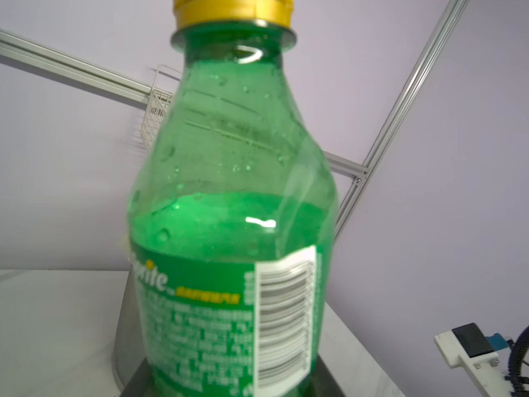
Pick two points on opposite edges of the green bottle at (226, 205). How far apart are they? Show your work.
Actual size ≈ 5.1 cm
Opposite edges: (128, 205), (336, 205)
Size in pixels = 336 − 128 = 208 px
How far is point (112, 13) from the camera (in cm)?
45.9
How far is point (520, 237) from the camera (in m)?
0.594
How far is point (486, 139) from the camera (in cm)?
66.3
